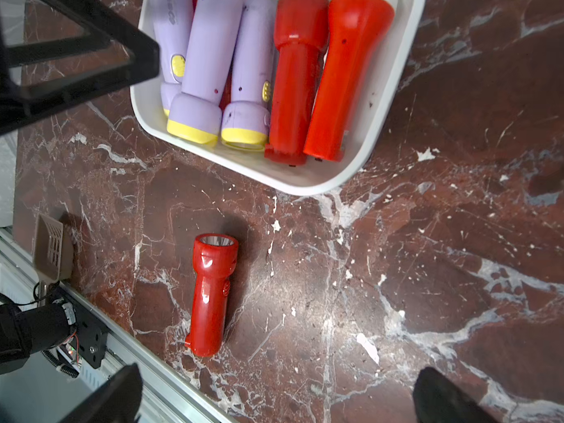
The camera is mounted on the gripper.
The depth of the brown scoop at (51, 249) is 0.457 m.
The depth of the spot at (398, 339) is 0.233 m.
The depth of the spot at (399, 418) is 0.234 m.
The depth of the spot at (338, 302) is 0.255 m.
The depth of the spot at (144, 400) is 0.382 m.
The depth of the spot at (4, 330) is 0.374 m.
